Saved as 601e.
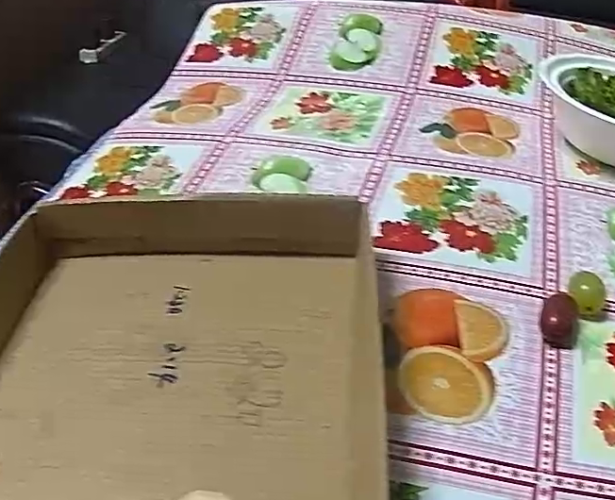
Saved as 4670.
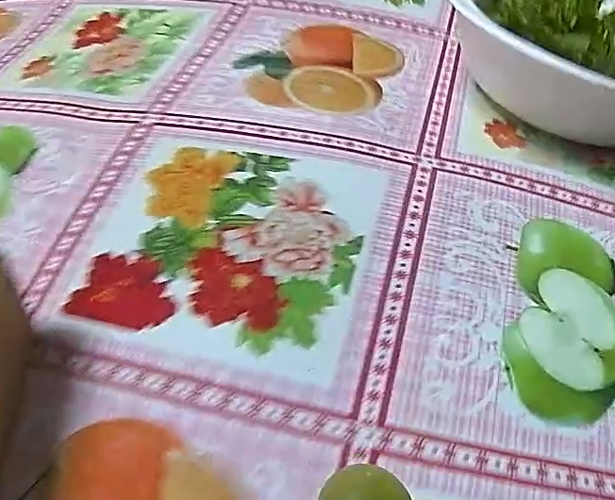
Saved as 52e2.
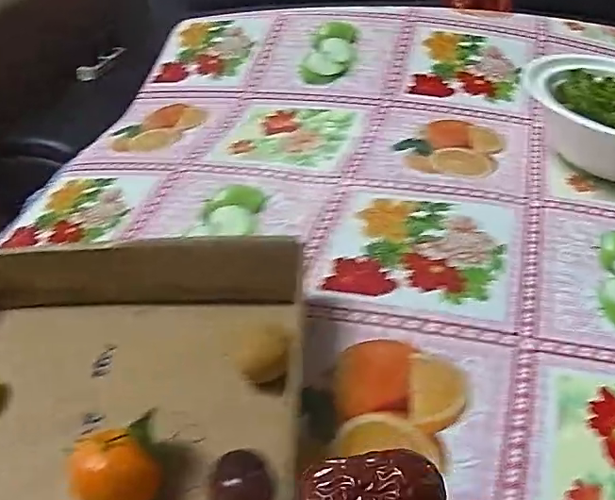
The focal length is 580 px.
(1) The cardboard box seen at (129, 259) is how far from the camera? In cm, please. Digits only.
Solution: 29.4
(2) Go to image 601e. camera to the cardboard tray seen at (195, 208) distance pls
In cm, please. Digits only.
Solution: 33.0
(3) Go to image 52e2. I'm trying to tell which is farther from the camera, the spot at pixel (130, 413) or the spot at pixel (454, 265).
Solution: spot at pixel (454, 265)
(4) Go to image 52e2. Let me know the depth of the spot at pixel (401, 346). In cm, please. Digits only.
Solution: 26.7
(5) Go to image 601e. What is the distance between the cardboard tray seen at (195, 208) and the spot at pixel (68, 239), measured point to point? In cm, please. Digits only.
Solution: 8.8
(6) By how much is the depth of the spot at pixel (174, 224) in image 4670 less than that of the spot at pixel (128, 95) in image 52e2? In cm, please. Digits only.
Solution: 118.9
